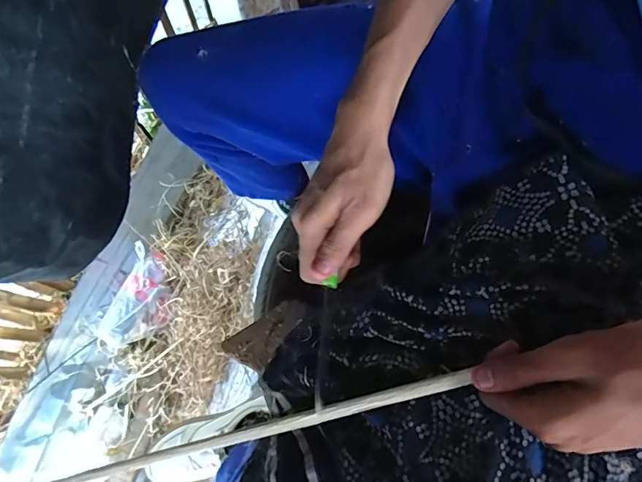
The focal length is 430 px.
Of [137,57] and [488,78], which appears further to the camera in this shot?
[137,57]

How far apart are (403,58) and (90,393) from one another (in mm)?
990

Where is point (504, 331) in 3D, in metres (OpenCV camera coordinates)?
(0.120, 0.059, 0.285)

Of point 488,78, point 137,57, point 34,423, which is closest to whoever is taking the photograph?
point 488,78

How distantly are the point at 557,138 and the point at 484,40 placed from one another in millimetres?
117

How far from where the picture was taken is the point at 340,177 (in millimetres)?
310

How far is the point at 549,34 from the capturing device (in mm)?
328

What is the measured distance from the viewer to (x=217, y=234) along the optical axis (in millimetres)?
1062

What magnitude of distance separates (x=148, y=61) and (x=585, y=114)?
42.7 centimetres

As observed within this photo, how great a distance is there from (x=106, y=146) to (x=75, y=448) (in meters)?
0.720

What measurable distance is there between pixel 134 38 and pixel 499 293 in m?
0.635

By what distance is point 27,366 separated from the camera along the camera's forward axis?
105.3 cm

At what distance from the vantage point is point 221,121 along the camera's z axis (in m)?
0.475

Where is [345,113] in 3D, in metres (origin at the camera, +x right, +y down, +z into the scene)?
(0.019, -0.096, 0.325)

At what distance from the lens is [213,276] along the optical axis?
97.8 centimetres

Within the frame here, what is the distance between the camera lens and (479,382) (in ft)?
0.881

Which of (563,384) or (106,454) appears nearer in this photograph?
(563,384)

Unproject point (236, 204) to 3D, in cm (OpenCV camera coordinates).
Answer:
(-21.2, -9.3, 109.0)

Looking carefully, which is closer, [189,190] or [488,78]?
[488,78]

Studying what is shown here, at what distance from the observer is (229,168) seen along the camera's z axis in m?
0.678

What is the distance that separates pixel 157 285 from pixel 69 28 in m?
0.590

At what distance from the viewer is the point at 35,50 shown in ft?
1.599

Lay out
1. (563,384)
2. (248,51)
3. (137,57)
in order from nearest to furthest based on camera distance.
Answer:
(563,384), (248,51), (137,57)
